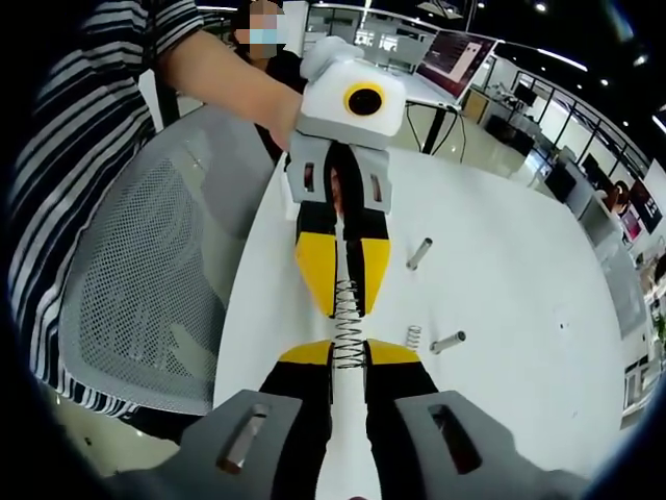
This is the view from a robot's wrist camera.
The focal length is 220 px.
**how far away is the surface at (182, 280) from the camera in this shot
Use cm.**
About 21.4 centimetres.

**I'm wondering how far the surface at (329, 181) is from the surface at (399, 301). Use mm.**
179 millimetres

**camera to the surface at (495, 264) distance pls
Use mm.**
I'd estimate 322 millimetres.

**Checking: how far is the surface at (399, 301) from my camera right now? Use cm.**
The camera is 26.3 centimetres from the surface at (399, 301).

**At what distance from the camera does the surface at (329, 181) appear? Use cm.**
Roughly 15.0 centimetres.

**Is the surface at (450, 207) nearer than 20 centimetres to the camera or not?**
No.

